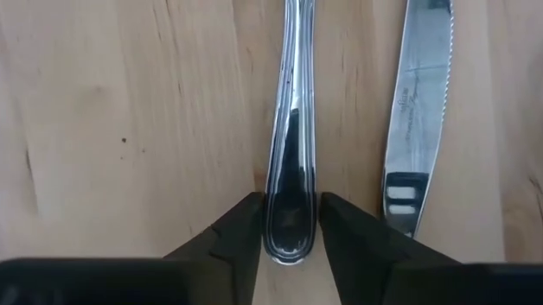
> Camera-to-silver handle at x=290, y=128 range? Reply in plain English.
Around 87 mm.
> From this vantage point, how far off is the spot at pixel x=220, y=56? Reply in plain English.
The depth is 85 mm.
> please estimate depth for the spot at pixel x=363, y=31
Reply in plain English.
83 mm, roughly.
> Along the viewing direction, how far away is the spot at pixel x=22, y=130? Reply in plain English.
Depth: 92 mm.
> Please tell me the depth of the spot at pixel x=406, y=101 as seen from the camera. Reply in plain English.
Maybe 84 mm.
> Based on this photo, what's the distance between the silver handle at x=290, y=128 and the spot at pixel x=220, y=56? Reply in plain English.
I'd say 30 mm.
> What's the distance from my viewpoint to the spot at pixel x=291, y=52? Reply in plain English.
Its depth is about 84 mm.
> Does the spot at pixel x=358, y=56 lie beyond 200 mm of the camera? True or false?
False
